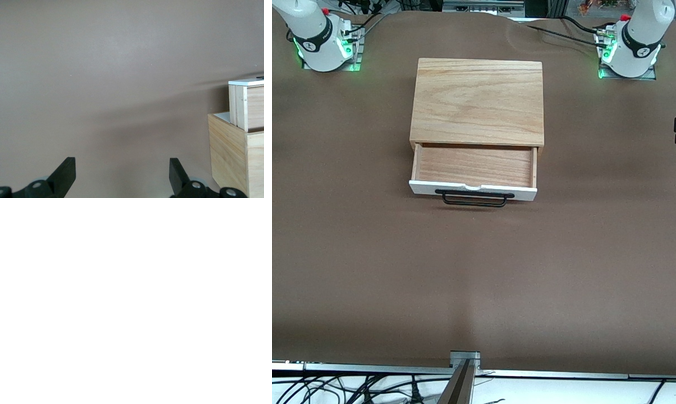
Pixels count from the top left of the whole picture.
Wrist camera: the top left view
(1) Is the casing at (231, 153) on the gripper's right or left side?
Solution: Right for the casing at (231, 153).
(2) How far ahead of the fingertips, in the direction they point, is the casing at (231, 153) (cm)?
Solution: 27.9 cm from the fingertips.
